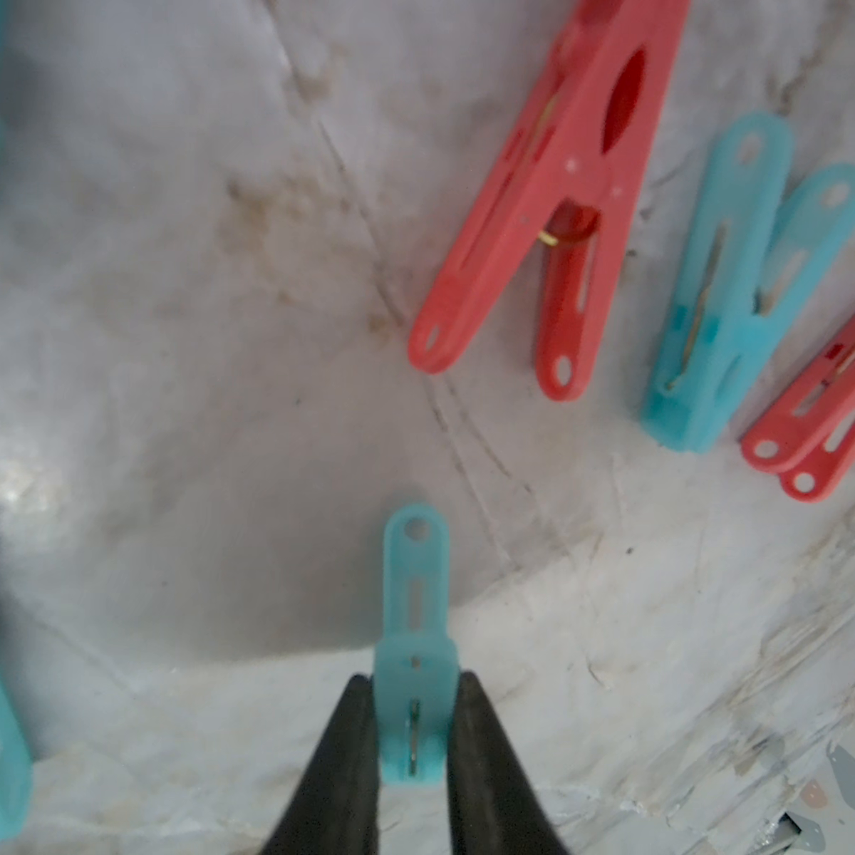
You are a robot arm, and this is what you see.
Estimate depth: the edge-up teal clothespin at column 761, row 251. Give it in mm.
82 mm
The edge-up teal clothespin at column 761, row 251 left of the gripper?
no
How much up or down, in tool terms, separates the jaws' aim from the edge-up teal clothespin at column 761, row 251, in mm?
up: 76 mm
